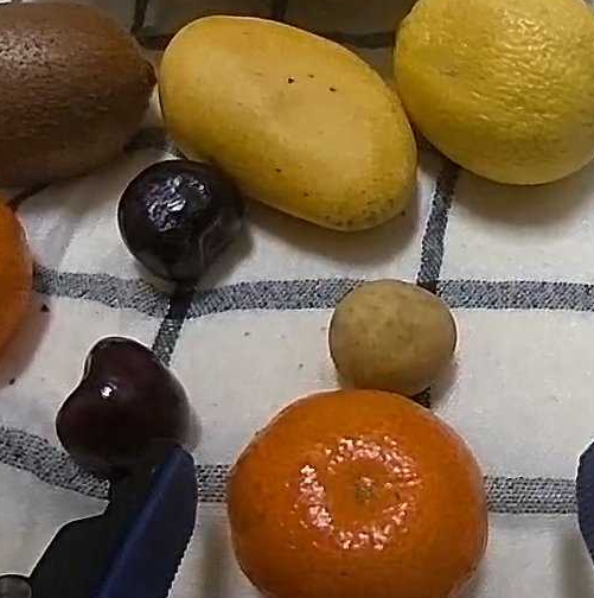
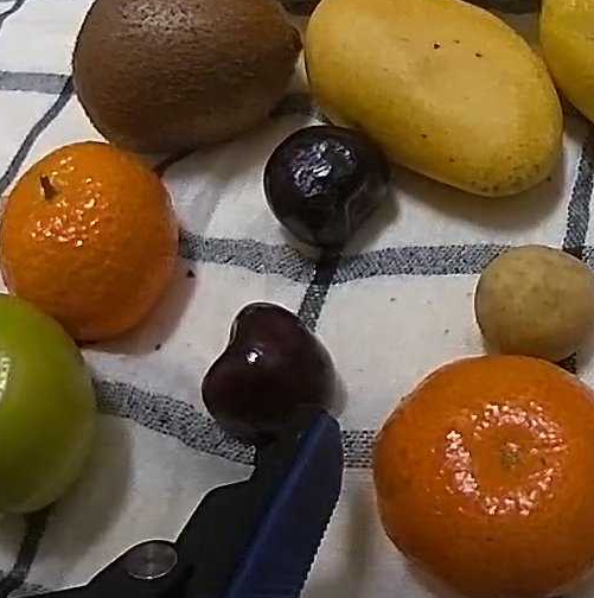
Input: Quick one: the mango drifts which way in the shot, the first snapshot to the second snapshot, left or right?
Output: Right
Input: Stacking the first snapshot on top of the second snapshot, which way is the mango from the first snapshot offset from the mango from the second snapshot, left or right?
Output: Left
